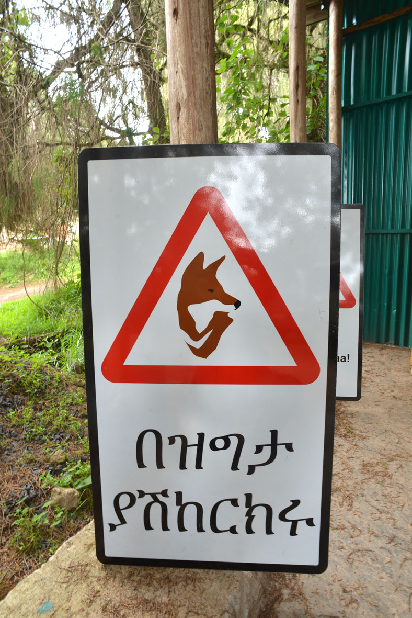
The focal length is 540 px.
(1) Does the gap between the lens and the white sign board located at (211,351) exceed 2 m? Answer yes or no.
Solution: No.
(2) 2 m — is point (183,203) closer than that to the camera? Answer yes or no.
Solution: Yes.
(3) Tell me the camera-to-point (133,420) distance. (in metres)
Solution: 1.31 m or so.
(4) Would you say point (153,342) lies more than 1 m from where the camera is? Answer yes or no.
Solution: Yes.
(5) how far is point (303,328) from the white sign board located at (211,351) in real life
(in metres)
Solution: Estimated: 0.22 m.
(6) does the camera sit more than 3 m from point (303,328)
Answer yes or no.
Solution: No.
